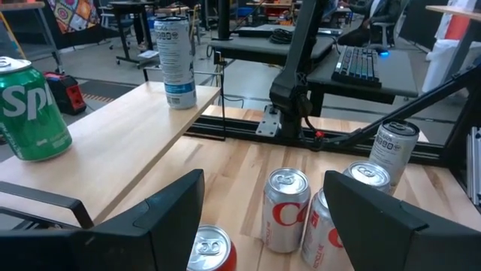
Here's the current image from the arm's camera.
To bring the red can at (214,253) to the tall silver can at (398,132), should the robot move it toward the left or the right side of the image?
Answer: right
Consider the white can at (170,26). Is the tall silver can at (398,132) to its right or its left in the image?
Answer: right
In terms of width, is the white can at (170,26) larger than 80 millimetres? Return a boolean.
Answer: False
Benchmarked against the red can at (214,253), is the white can at (170,26) farther or closer from the viewer's standpoint?
Answer: farther
If the tall silver can at (398,132) stays put, does the red can at (214,253) need a nudge closer to the camera or farther from the camera to meet it?
Answer: farther
